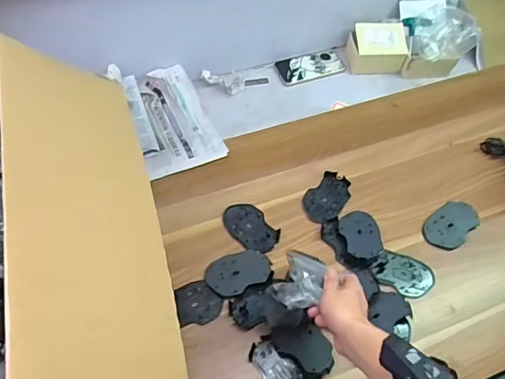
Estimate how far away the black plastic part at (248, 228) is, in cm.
87.7
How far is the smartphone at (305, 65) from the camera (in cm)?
116.4
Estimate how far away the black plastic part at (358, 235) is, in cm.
86.7
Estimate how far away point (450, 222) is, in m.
0.89
